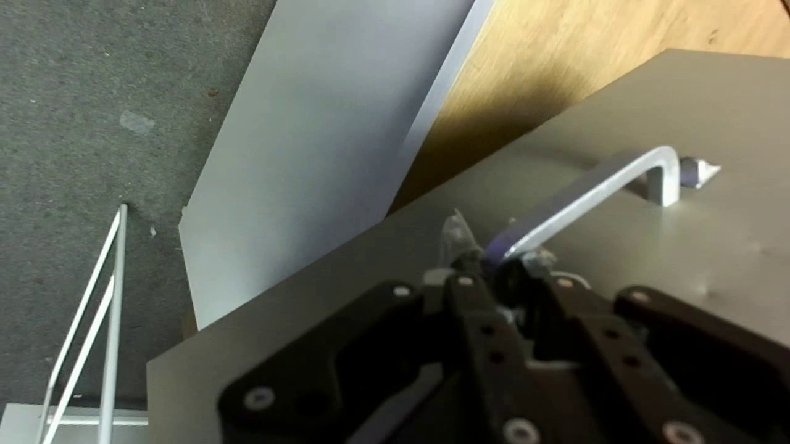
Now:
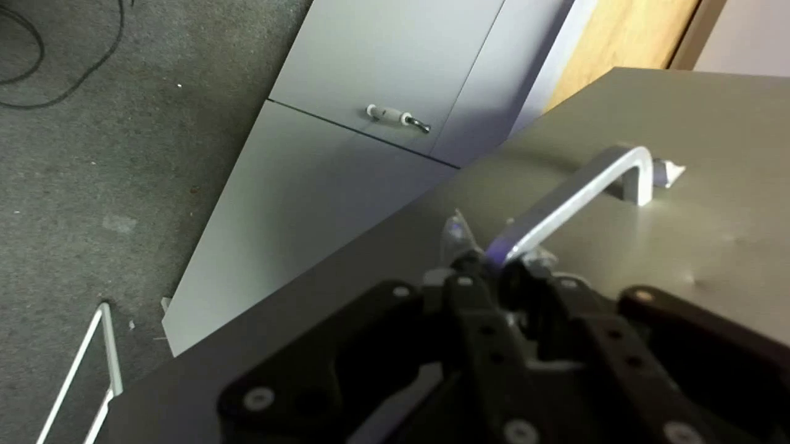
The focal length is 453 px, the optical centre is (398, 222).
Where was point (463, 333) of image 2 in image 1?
on the gripper
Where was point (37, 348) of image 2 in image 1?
[62, 246]
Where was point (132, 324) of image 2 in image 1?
[153, 231]
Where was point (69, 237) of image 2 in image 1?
[87, 132]
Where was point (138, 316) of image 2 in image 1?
[159, 223]
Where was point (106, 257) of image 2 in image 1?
[124, 158]
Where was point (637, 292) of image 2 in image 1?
on the gripper
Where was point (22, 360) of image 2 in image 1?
[48, 256]
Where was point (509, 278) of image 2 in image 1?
on the gripper
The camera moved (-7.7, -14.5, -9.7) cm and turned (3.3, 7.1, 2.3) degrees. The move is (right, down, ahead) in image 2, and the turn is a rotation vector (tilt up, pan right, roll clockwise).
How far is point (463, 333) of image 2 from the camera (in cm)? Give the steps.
Match in image 1: it moves with the camera, so can't triangulate
Depth ≈ 9.6 cm
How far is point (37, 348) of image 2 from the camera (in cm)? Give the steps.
Match in image 1: (62, 246)
Lens distortion: small
Corrected for the turn = (62, 246) rotated by (-3.3, -7.1, -2.3) degrees = (-35, 293)
Shift in x = -35 - 37 = -72 px
Pixels from centre = -35 - 398 = -433 px
Depth = (focal length × move right - pixels from centre × move ahead) / shift = (453 × (-7.7) - (-433) × (-9.7)) / (-72) = (-3488.1 - 4200.1) / (-72) = -7688.2 / (-72) = 106.8 cm
